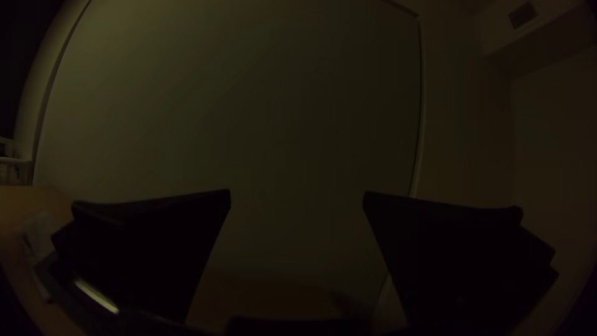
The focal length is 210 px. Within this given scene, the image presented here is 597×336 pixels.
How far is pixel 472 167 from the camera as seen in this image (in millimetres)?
759

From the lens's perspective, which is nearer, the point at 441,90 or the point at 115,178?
the point at 115,178

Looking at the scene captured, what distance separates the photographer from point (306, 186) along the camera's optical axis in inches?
25.52

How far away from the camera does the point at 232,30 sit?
0.67 meters

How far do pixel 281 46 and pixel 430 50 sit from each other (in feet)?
2.22

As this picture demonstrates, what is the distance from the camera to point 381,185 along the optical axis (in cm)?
69.3

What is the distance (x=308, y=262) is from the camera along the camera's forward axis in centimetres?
61.7

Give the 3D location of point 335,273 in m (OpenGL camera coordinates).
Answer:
(0.131, -0.452, -0.628)

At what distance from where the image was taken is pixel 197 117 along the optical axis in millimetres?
615

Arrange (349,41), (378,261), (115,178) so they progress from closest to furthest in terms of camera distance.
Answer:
(115,178), (378,261), (349,41)

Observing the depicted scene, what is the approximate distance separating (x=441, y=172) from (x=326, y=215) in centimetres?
50.4

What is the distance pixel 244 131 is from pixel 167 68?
0.37 meters

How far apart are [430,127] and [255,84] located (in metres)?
0.67

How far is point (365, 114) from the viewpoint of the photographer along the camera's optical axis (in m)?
0.71

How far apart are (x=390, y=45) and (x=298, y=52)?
1.325 ft

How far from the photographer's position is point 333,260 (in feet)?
2.08

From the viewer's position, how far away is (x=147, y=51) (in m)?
0.61

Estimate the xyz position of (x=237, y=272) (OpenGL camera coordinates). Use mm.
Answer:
(-192, -415, -571)

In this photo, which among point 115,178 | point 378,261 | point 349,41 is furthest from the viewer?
point 349,41

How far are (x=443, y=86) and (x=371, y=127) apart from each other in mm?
436

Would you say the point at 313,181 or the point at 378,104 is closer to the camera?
the point at 313,181

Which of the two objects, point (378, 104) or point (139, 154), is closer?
point (139, 154)

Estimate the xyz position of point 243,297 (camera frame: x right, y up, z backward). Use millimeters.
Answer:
(-138, -400, -429)
